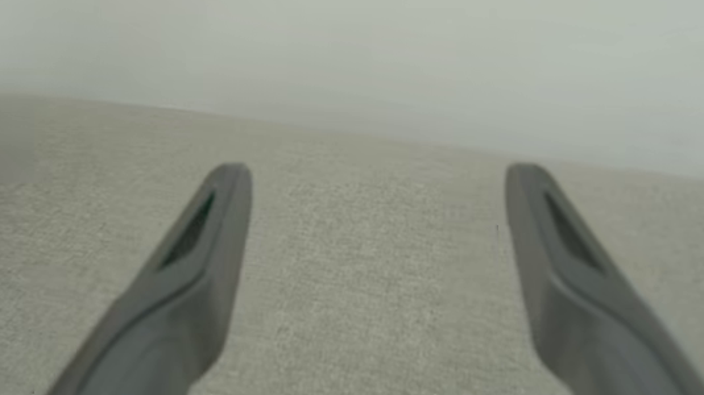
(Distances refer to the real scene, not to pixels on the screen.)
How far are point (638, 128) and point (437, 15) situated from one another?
21.2cm

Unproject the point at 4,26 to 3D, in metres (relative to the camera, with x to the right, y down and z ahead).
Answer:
(-0.376, -0.185, 0.684)

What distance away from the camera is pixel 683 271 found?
0.330 metres

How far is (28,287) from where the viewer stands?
31.6 cm

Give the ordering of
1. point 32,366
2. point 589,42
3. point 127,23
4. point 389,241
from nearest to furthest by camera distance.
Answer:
point 32,366, point 389,241, point 589,42, point 127,23

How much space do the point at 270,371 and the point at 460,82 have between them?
389 mm

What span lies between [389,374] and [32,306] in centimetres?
17.0

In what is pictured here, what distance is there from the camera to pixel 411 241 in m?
0.345

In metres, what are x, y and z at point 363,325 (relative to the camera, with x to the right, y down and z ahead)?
(0.005, 0.057, 0.295)

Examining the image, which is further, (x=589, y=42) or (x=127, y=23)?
(x=127, y=23)

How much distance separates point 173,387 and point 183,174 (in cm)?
33.7

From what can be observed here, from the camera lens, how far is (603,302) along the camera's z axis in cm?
7.7

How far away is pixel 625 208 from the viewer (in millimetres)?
379

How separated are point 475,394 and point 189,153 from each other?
9.89 inches

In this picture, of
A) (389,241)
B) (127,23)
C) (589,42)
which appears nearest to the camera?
(389,241)

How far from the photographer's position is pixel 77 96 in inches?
27.94

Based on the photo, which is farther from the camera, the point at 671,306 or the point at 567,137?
the point at 567,137

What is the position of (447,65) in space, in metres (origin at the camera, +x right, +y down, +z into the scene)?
(0.088, -0.124, 0.585)

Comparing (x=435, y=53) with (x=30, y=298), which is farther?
(x=435, y=53)

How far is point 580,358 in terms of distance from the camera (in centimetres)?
7.7

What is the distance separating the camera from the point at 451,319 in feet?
0.981

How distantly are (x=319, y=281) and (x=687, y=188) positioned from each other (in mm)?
251

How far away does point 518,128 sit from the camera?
0.604 meters
